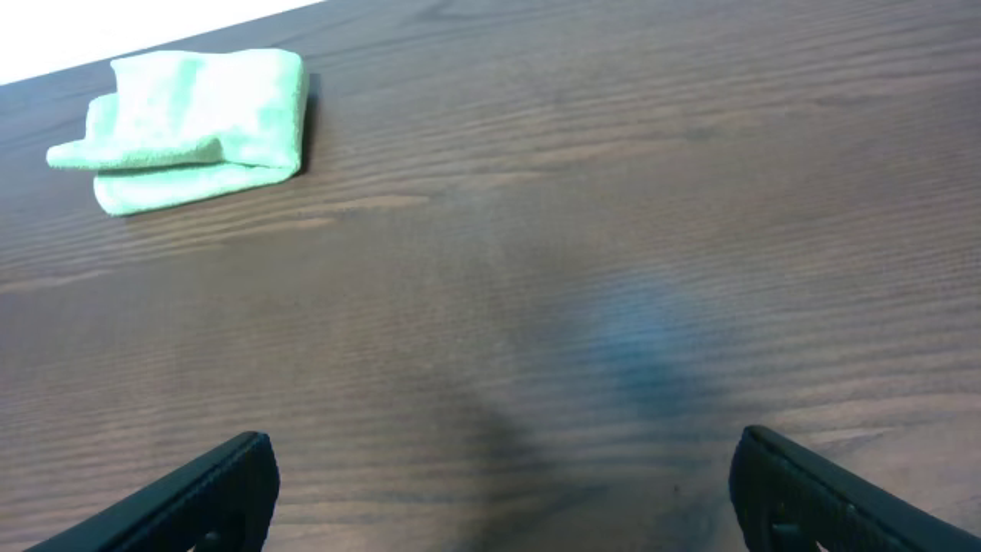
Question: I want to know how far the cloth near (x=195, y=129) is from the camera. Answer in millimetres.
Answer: 343 mm or so.

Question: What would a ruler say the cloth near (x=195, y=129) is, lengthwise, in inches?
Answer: My estimate is 7.2 in.

